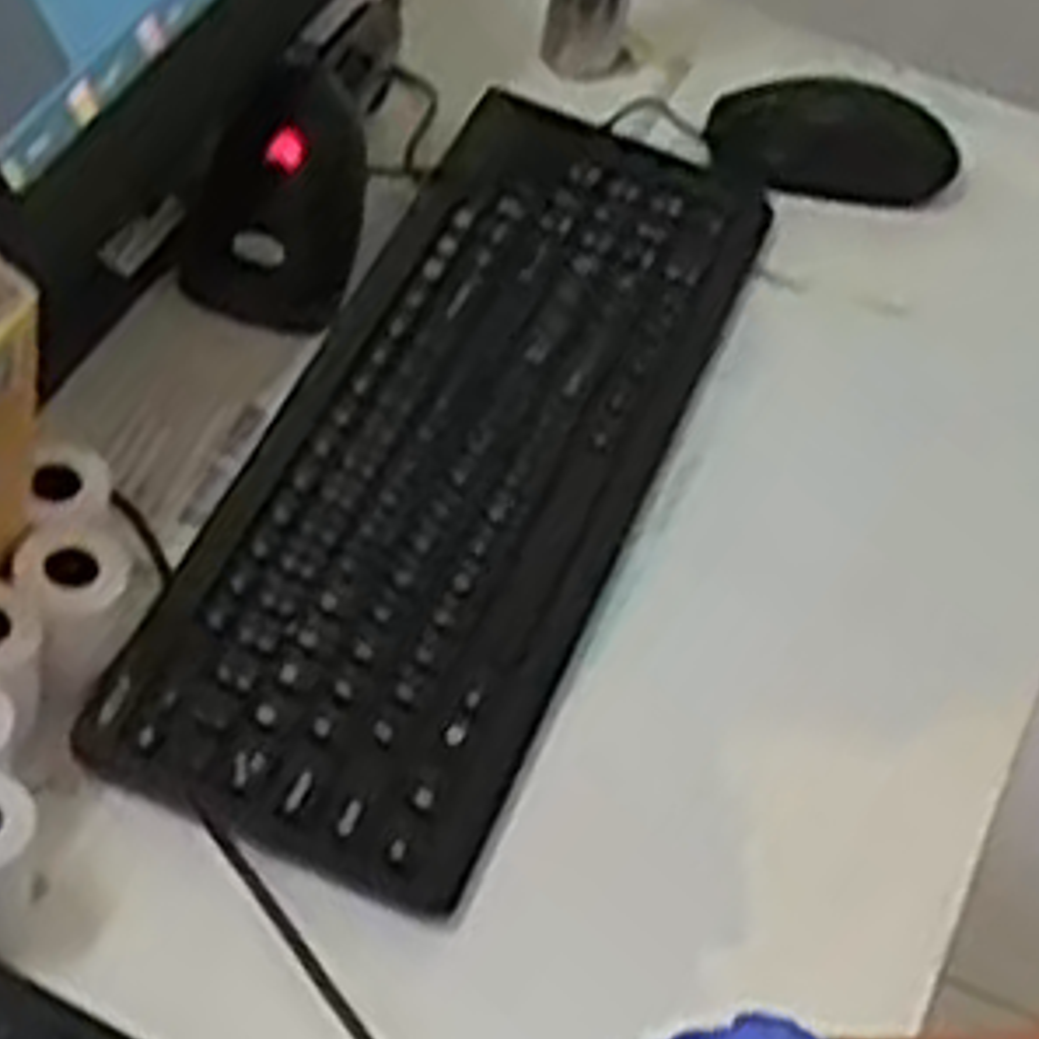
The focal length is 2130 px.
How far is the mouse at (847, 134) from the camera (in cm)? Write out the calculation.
Opposite edges: (704, 121), (961, 157)
Physical span ~ 11.6 cm
Apparent span = sqrt((961 - 704)**2 + (157 - 121)**2) = 260 px
Depth = focal length * physical span / apparent span = 2130 * 11.6 / 260 = 95.0 cm
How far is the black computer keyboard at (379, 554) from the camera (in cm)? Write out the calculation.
Opposite edges: (585, 126), (252, 845)
Physical span ~ 29.7 cm
Apparent span = sqrt((585 - 252)**2 + (845 - 126)**2) = 792 px
Depth = focal length * physical span / apparent span = 2130 * 29.7 / 792 = 79.9 cm
